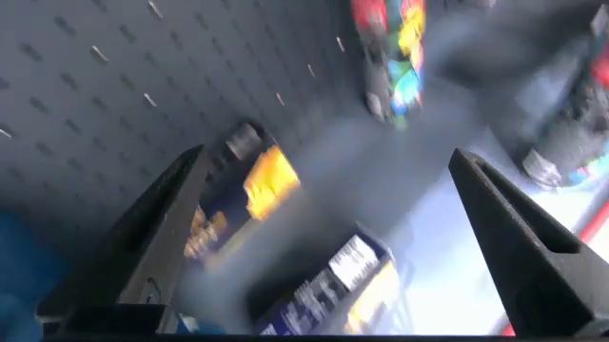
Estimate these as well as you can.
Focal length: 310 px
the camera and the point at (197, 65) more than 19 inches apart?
Nope.
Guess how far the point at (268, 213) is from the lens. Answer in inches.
Around 15.3 inches.
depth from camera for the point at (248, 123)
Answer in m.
Around 0.337 meters.
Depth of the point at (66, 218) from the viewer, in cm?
Around 27.6 centimeters.
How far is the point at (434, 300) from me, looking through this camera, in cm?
Around 29.9 centimeters.
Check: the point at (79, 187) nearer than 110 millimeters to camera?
Nope.
